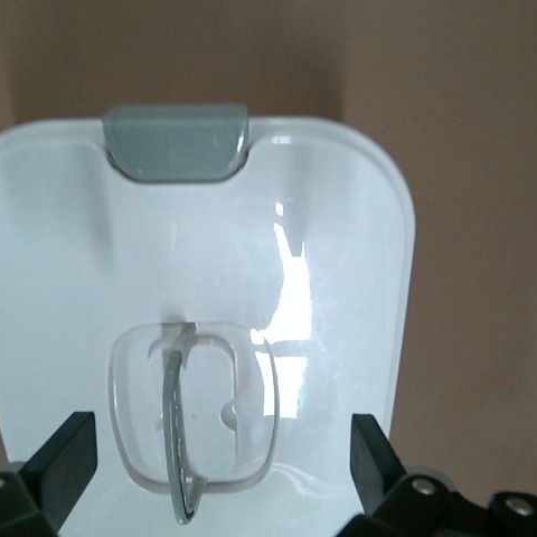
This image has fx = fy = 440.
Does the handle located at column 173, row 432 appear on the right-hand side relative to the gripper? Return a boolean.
false

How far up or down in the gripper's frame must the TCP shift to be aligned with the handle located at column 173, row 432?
down: 1.1in

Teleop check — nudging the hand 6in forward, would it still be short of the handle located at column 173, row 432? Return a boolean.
false

